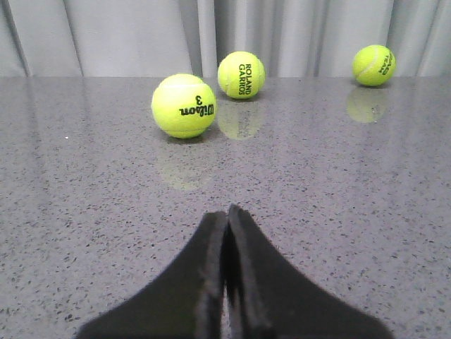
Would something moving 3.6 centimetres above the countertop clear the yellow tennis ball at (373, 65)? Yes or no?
No
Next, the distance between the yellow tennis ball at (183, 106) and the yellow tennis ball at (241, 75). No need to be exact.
16 centimetres
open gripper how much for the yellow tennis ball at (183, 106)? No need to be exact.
7 centimetres
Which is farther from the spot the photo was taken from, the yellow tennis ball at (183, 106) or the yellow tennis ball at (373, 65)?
The yellow tennis ball at (373, 65)
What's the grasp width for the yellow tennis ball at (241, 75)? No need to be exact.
7 centimetres
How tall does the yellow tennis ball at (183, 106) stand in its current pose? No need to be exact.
6 centimetres
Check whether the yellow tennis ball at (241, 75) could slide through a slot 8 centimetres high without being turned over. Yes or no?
Yes
